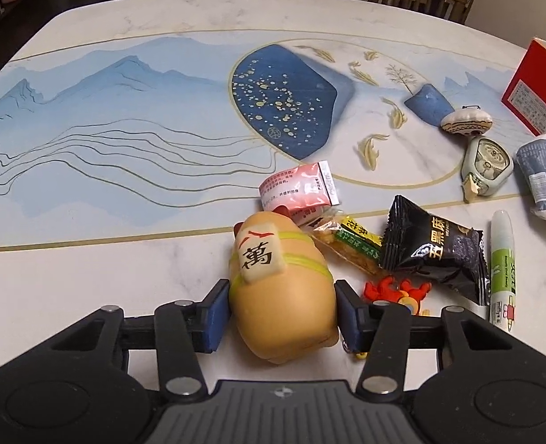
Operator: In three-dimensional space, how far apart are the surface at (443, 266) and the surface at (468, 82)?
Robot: Looks like 35 centimeters.
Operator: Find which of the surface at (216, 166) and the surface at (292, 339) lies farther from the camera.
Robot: The more distant is the surface at (216, 166).
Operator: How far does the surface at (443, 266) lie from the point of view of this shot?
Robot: The camera is 17 centimeters from the surface at (443, 266).
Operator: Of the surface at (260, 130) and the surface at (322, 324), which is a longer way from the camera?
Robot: The surface at (260, 130), by depth.
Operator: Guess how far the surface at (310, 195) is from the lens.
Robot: Depth: 19 centimeters.
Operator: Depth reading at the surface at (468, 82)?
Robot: The depth is 38 centimeters.
